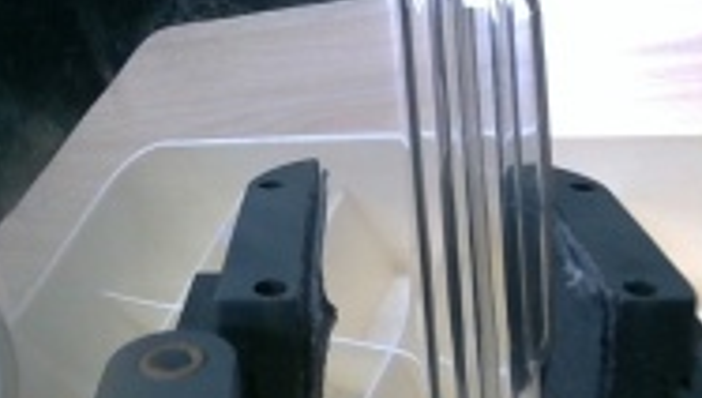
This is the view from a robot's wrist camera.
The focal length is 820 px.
[request] From the camera's point of view, is the spot at pixel (553, 373) or the spot at pixel (13, 1) farther away? Tell me briefly.
[reply] Farther: the spot at pixel (13, 1)
[request] Tell me how far into the scene the spot at pixel (482, 309) sits, measured from the camera. Tell me briefly.
[reply] Roughly 9.2 cm from the viewpoint.
[request] Which is closest to the camera between the spot at pixel (317, 99) and the spot at pixel (561, 219)? Tell me briefly.
[reply] The spot at pixel (561, 219), by the look of it.
